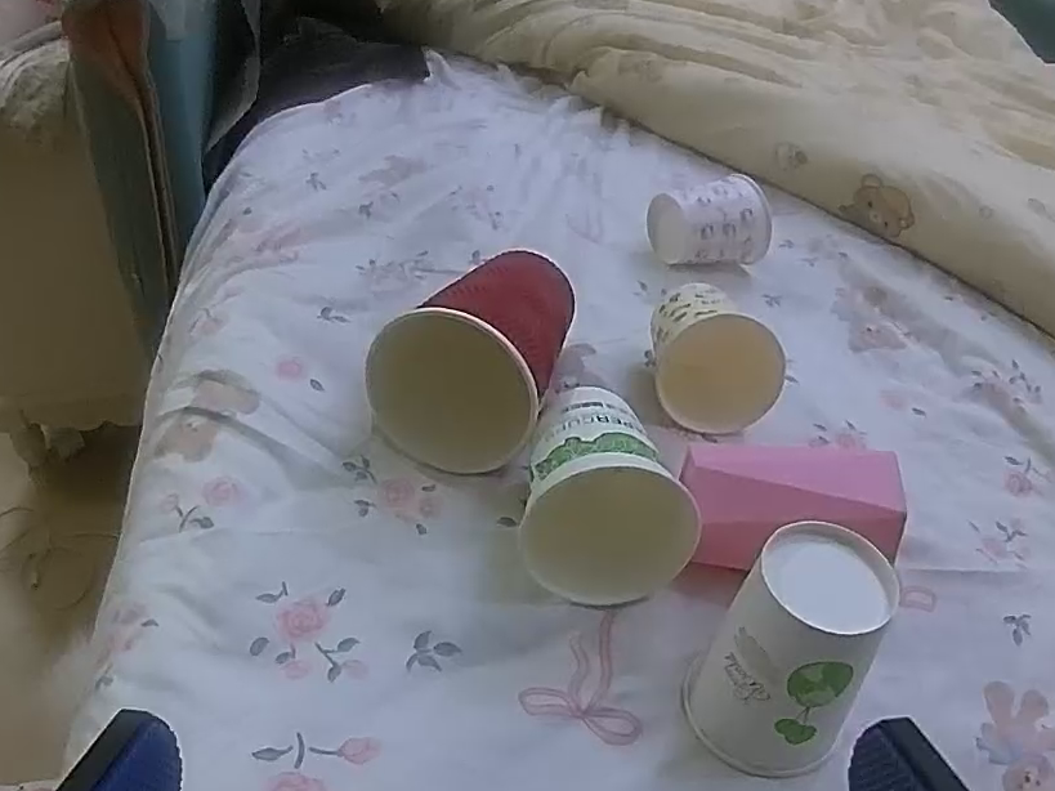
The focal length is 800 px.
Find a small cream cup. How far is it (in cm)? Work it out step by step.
Pixel: (712, 356)
Opposite edges: (669, 418), (744, 314)
Span in pixels = √((744 - 669)² + (418 - 314)²) = 128 px
Actual span ≈ 6.8 cm
Depth = focal length · actual span / span in pixels = 800 · 6.8 / 128 = 42.5 cm
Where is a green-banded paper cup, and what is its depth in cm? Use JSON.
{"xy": [603, 501], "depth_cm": 31.0}
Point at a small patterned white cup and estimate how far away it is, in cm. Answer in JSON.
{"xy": [707, 220], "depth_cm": 52.4}
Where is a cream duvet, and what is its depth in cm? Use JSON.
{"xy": [1024, 104], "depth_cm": 76.6}
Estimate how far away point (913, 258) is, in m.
0.579
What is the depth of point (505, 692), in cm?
30.5
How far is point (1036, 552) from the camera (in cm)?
37.7
